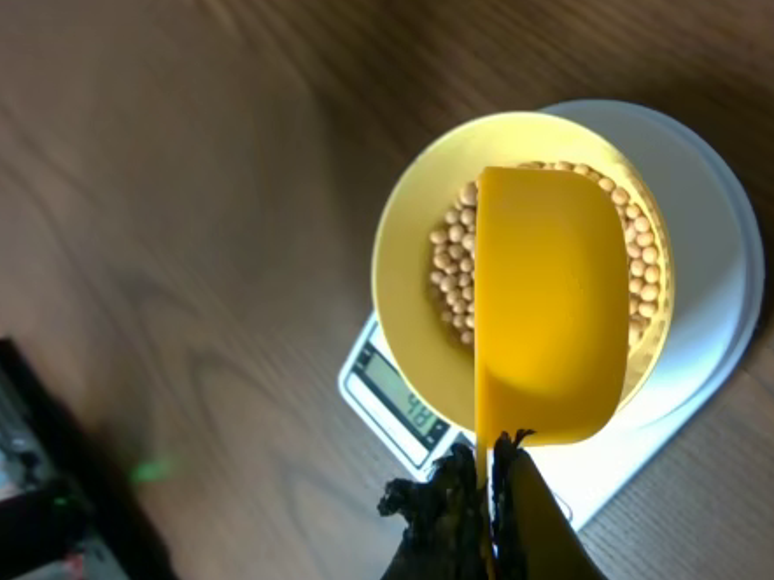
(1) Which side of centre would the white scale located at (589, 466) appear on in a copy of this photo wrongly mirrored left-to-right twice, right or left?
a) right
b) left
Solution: a
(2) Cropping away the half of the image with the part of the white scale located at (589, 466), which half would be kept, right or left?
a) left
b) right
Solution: a
